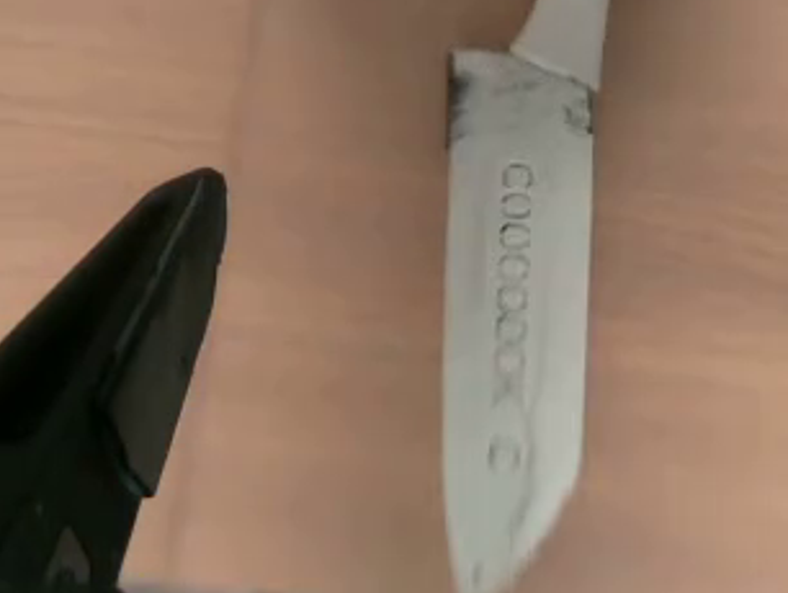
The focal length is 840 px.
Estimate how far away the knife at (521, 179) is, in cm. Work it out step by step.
Real size: about 4.4 cm
Opposite edges: (450, 174), (593, 185)
Size in pixels = sqrt((593 - 450)^2 + (185 - 174)^2) = 143 px
Depth = focal length * real size / size in pixels = 840 * 4.4 / 143 = 25.8 cm
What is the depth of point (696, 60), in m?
0.27
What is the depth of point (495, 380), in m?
0.24
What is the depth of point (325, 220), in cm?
26.8
